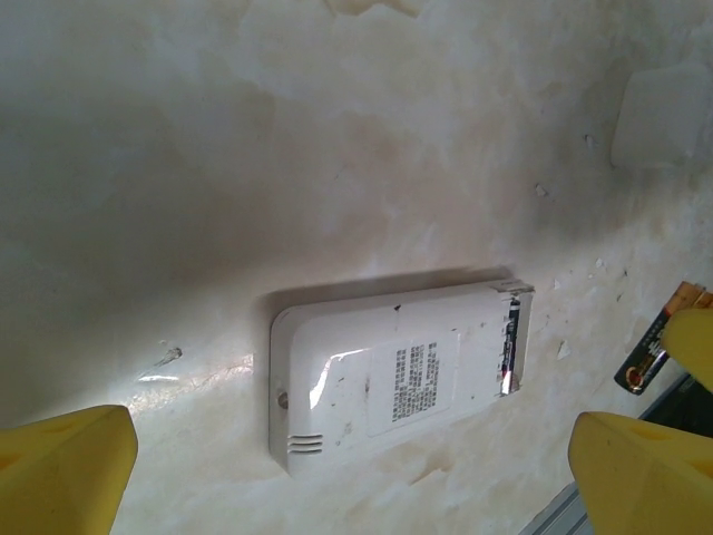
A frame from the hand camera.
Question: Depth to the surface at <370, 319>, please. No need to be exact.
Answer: The surface at <370, 319> sits about 137 millimeters away.

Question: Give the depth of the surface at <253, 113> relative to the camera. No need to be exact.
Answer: 120 millimeters, roughly.

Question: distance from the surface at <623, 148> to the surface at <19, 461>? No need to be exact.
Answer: Somewhere around 289 millimeters.

